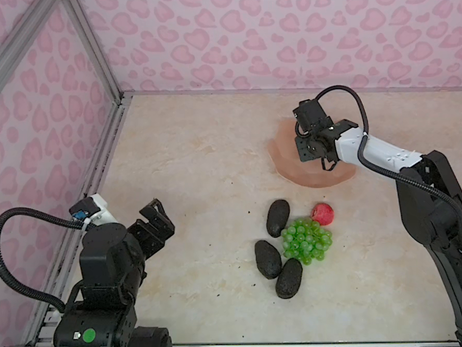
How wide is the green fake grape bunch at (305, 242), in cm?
10.4
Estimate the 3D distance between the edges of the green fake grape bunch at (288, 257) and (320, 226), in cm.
9.8
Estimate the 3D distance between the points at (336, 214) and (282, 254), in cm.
17.1
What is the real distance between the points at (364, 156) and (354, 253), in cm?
31.2
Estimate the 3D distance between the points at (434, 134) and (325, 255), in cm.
49.7
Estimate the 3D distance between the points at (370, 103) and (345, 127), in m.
0.451
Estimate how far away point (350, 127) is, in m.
0.783
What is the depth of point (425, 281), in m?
0.862
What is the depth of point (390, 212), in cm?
97.0
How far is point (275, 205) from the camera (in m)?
0.952
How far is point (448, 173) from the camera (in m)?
0.626
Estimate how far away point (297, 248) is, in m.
0.861
